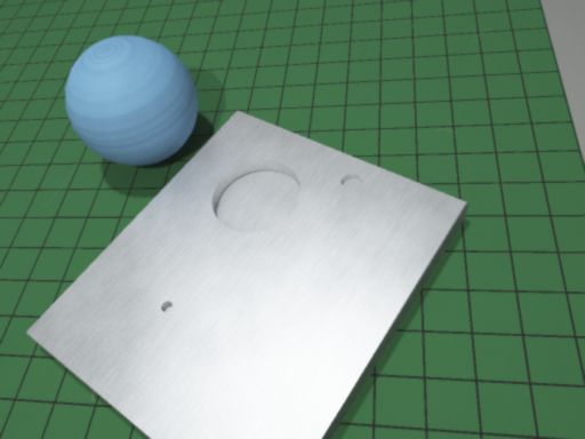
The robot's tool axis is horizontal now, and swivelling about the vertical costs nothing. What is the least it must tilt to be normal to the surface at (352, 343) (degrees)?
90°.
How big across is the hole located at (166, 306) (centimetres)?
0.5 cm.
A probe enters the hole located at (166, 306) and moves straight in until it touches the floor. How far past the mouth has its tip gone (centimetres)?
0.4 cm.
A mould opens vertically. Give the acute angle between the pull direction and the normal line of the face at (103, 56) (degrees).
7°.
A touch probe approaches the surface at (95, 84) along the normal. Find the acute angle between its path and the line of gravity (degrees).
34°.
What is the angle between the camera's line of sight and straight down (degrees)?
36°.
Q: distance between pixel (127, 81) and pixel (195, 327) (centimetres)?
12.5 cm.
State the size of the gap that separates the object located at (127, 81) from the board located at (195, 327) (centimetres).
1.0 cm.
